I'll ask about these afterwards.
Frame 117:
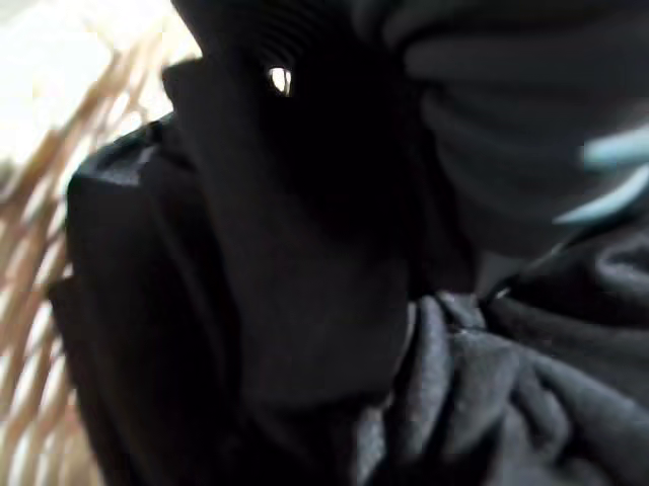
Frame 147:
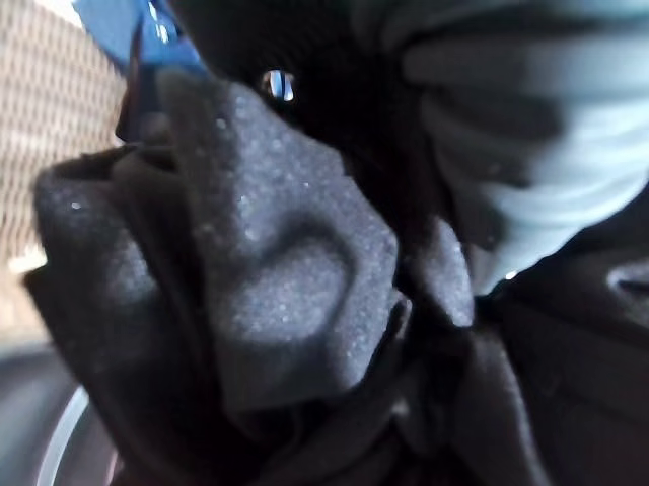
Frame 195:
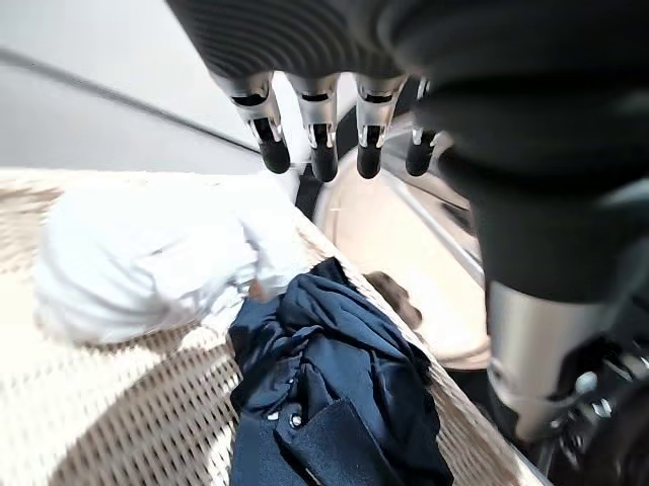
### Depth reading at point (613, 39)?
3.8 cm

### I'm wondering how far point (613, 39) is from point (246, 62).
6.7 cm

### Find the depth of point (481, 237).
6.5 cm

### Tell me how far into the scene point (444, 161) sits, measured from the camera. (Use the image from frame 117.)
6.5 cm

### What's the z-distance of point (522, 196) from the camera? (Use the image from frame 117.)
6.3 cm

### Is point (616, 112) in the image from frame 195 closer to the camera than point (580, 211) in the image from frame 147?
yes

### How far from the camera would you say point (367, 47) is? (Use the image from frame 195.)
6.0 cm

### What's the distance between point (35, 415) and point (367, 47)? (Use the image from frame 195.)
21.5 cm

